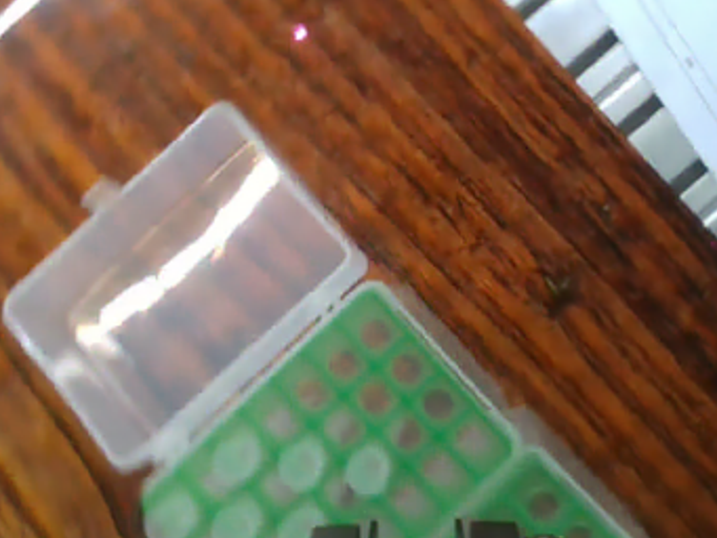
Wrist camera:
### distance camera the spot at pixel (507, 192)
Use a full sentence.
From the viewpoint of this photo, the spot at pixel (507, 192) is 44.6 centimeters away.

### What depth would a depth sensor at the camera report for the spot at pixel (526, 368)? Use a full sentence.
In camera coordinates, the spot at pixel (526, 368) has a depth of 44.6 centimeters.

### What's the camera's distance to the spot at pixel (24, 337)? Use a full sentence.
The camera's distance to the spot at pixel (24, 337) comes out to 48.1 centimeters.

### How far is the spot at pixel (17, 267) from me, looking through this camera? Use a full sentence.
From the viewpoint of this photo, the spot at pixel (17, 267) is 48.1 centimeters away.

